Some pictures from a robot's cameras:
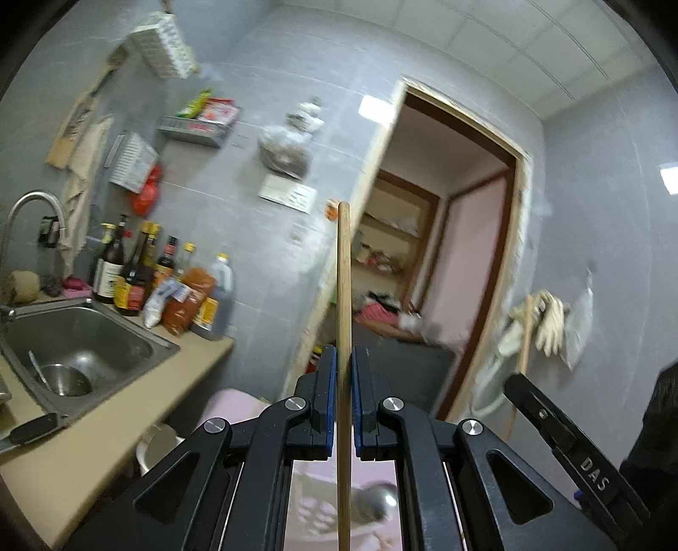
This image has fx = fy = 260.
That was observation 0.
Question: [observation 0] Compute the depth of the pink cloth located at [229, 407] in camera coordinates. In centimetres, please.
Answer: 39.6 cm

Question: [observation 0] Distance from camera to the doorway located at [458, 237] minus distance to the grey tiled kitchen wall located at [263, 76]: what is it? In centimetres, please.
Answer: 101.3 cm

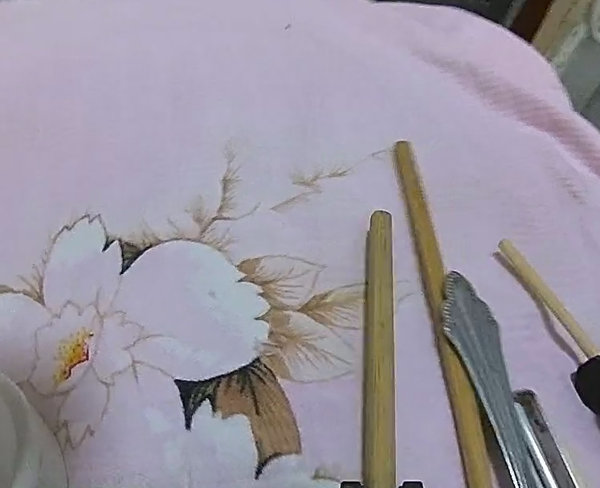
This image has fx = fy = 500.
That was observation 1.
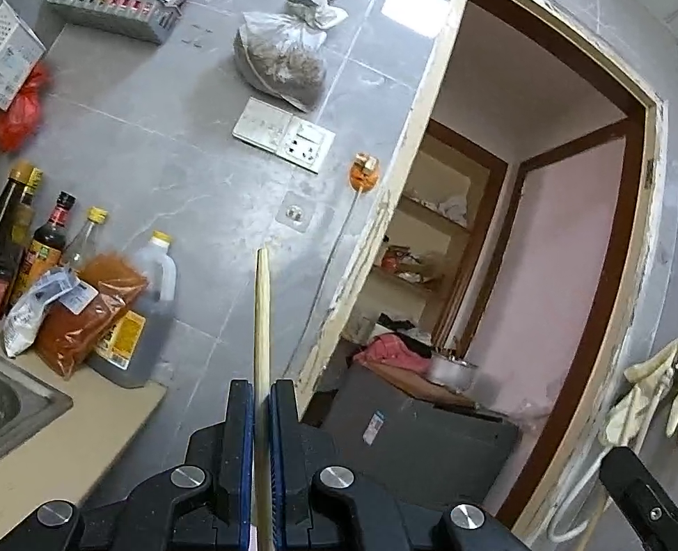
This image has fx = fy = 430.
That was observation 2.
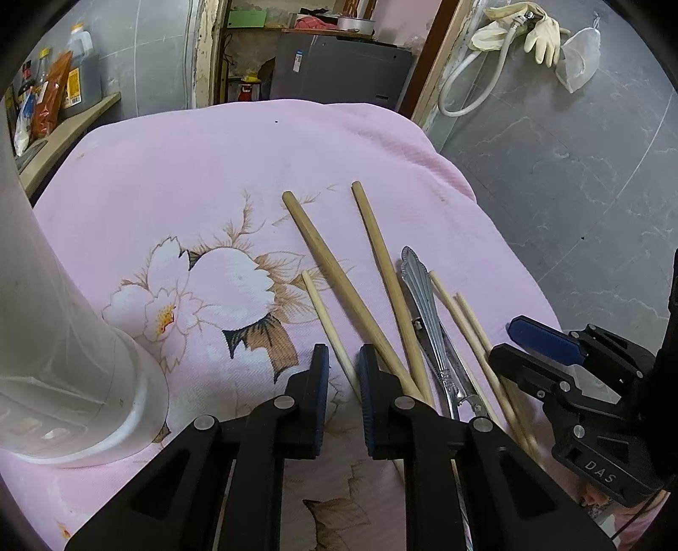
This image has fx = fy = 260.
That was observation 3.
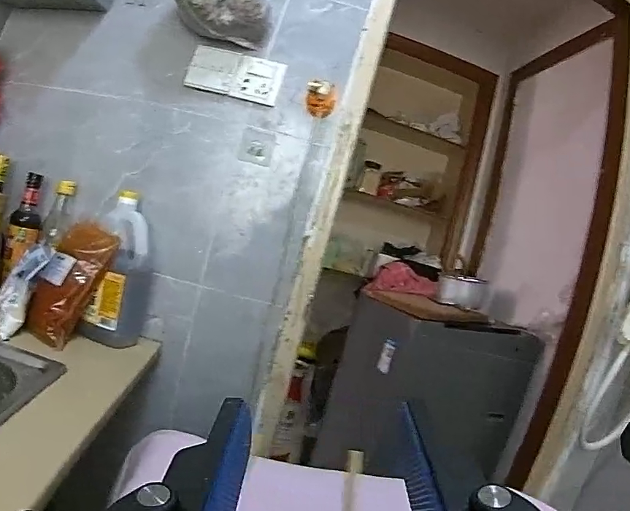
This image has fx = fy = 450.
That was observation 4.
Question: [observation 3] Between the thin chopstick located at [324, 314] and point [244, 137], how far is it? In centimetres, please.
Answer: 19.0 cm

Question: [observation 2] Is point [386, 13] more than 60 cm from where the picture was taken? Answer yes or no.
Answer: yes

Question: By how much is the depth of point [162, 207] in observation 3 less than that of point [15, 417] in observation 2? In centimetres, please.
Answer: 23.0 cm

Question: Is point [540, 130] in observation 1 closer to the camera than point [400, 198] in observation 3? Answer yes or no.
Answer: no

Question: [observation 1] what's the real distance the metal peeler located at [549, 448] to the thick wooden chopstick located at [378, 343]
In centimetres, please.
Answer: 6.3 cm

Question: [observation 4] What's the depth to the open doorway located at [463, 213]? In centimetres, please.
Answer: 206.9 cm

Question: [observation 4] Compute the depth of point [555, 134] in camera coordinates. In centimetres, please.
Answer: 152.1 cm

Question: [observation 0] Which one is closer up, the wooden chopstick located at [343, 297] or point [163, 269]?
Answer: the wooden chopstick located at [343, 297]

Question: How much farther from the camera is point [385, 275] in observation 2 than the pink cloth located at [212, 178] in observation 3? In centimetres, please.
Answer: 197.6 cm

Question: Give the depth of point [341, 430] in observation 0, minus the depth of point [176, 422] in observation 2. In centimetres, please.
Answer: -59.7 cm

